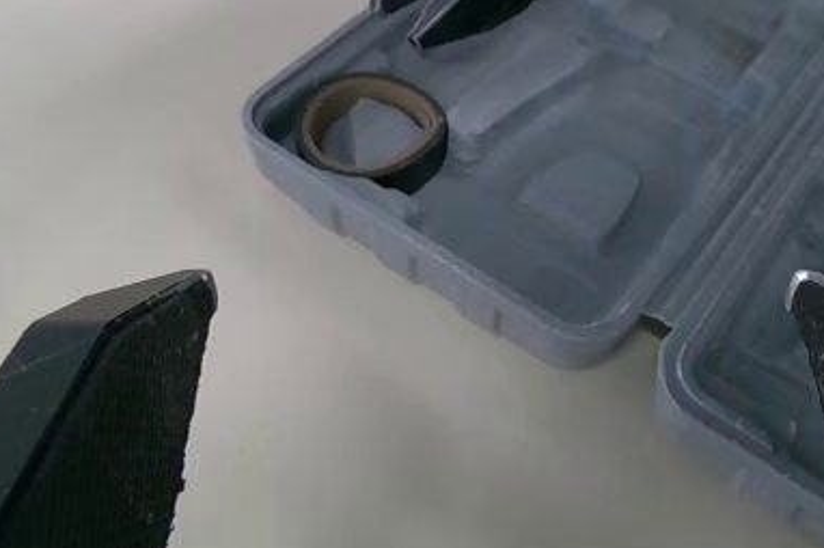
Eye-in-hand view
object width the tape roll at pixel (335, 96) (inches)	1.7
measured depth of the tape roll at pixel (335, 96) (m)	0.248
